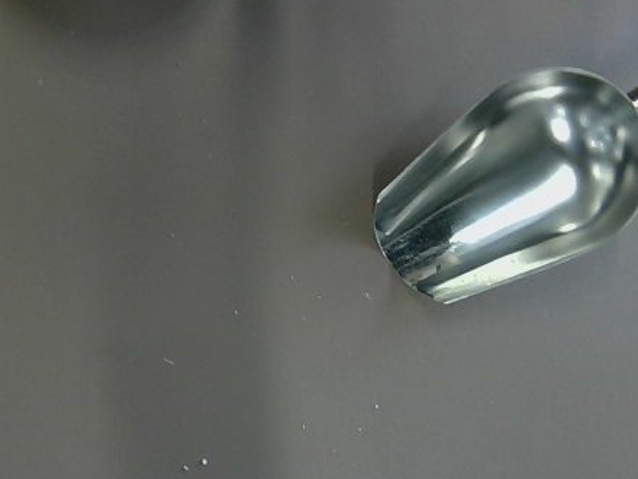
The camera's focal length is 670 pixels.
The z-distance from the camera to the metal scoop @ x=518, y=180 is 35cm.
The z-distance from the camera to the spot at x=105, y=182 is 38cm.
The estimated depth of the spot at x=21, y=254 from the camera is 39cm.
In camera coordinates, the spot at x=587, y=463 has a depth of 38cm.
